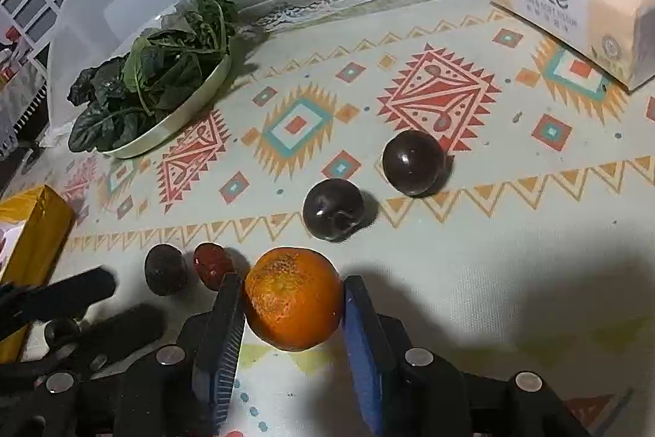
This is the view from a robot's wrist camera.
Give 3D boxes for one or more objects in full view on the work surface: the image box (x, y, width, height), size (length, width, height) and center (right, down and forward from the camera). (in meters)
1. dark round fruit: [382, 129, 64, 68], [0.027, 0.021, 0.025], [0.040, -0.022, 0.163] m
2. dark round fruit: [302, 178, 63, 63], [0.027, 0.018, 0.023], [0.004, -0.002, 0.169] m

